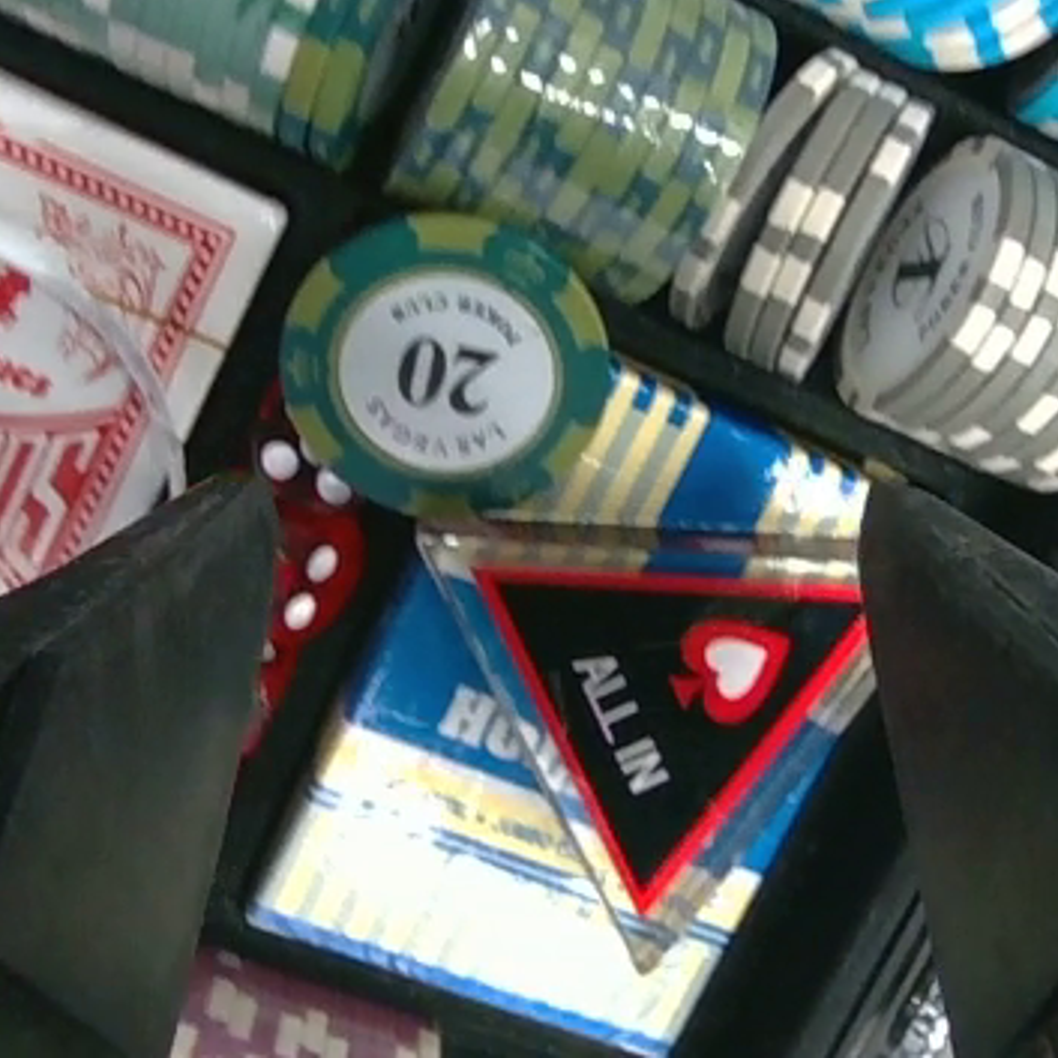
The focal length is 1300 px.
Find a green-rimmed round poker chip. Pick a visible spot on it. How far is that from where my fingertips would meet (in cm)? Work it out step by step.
Where the fingertips would meet: at (556, 502), depth ≈ 14.9 cm
Green-rimmed round poker chip: at (448, 352), depth ≈ 15.5 cm
Ahead = object depth − fingertip depth = 15.5 − 14.9 = 0.6 cm
Right of the fingertips ≈ -1.3 cm
Down from the fingertips ≈ -1.7 cm
Distance = √(ahead² + right² + down²) = √(0.6² + (-1.3)² + (-1.7)²) = 2.2 cm
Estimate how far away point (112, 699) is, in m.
0.099
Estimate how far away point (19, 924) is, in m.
0.083
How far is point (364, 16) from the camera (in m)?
0.137
